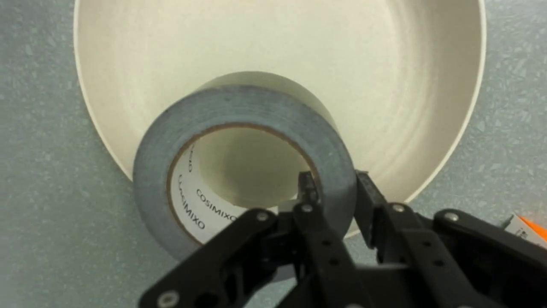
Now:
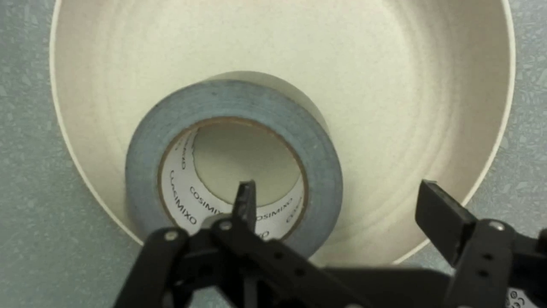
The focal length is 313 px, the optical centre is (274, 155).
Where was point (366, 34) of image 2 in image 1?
[361, 18]
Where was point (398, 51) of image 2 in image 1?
[389, 35]
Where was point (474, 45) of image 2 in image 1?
[455, 32]
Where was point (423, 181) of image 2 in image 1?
moved
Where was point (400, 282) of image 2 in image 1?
on the gripper
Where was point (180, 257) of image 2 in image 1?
on the gripper
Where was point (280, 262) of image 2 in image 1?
on the gripper
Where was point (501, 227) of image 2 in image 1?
on the gripper
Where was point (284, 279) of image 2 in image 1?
on the gripper
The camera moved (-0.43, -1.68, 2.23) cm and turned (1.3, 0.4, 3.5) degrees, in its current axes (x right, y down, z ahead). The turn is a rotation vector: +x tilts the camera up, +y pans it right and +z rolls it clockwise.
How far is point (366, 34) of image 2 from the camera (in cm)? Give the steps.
Match in image 1: (361, 18)
Lens distortion: small
Without the rotation = (361, 18) rotated by (-1.3, -0.4, -3.5) degrees = (350, 22)
Disparity in x = 350 − 366 = -16 px
Pixels from centre = 350 − 274 = 76 px
Depth = (focal length × move right − pixels from centre × move ahead) ÷ disparity = (313 × (-0.43) − 76 × 2.23) ÷ (-16) = (-134.59 − 169.48) ÷ (-16) = -304.07 ÷ (-16) = 19.0 cm
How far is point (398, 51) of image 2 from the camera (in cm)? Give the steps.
Match in image 1: (389, 35)
Lens distortion: small
Without the rotation = (389, 35) rotated by (-1.3, -0.4, -3.5) degrees = (378, 37)
Disparity in x = 378 − 398 = -20 px
Pixels from centre = 378 − 274 = 104 px
Depth = (focal length × move right − pixels from centre × move ahead) ÷ disparity = (313 × (-0.43) − 104 × 2.23) ÷ (-20) = (-134.59 − 231.92) ÷ (-20) = -366.51 ÷ (-20) = 18.3 cm
